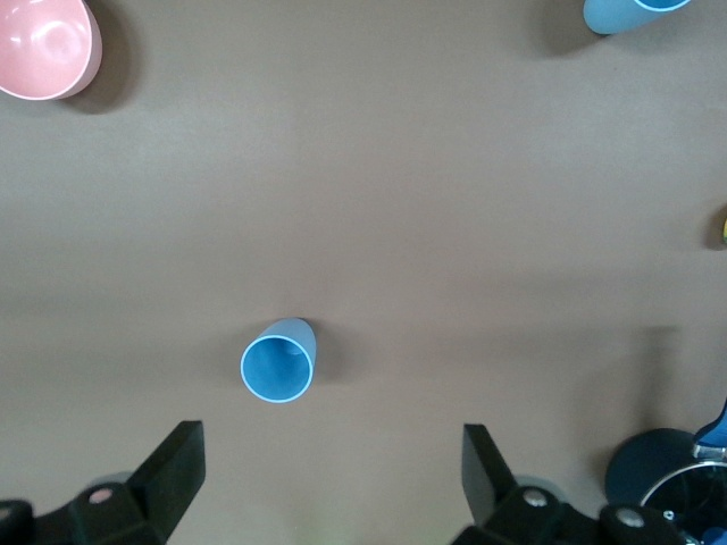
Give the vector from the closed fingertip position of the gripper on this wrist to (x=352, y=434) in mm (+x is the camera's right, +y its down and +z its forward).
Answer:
(-8, 161, 441)

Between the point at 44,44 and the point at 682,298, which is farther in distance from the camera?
the point at 682,298

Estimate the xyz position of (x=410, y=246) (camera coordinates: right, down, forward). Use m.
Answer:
(0.055, -0.034, 0.551)

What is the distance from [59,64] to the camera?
50.9 centimetres

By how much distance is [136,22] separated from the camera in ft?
1.641

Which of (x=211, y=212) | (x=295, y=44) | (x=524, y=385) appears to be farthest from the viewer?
(x=524, y=385)

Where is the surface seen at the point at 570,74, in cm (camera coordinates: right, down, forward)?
(23.8, -23.3, 50.8)

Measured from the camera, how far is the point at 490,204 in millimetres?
539

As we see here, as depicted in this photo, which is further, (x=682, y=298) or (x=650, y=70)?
(x=682, y=298)

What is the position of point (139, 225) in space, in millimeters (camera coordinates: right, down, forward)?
(-285, -61, 548)

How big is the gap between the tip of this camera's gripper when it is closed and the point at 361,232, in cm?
40.0

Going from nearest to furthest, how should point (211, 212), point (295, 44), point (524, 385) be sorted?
point (295, 44) < point (211, 212) < point (524, 385)

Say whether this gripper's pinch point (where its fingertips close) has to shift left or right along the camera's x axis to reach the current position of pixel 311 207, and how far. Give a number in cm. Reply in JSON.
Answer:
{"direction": "left", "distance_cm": 5.6}

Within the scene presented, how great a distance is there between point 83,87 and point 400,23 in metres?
0.373

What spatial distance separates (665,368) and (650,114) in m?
0.329

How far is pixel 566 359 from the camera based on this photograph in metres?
0.579

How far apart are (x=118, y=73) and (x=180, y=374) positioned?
381mm

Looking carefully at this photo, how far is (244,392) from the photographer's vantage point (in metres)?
0.593

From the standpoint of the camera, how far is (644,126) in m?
0.519

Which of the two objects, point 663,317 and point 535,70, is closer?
point 535,70

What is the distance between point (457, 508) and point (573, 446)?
185 mm

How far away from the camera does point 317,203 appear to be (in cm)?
54.1

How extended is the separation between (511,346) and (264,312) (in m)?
0.327

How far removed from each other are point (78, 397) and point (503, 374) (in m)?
0.578

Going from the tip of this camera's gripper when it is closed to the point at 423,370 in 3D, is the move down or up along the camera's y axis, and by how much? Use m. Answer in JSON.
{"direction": "down", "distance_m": 0.068}

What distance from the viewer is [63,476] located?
62.2 centimetres

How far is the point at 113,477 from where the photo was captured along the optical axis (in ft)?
2.040
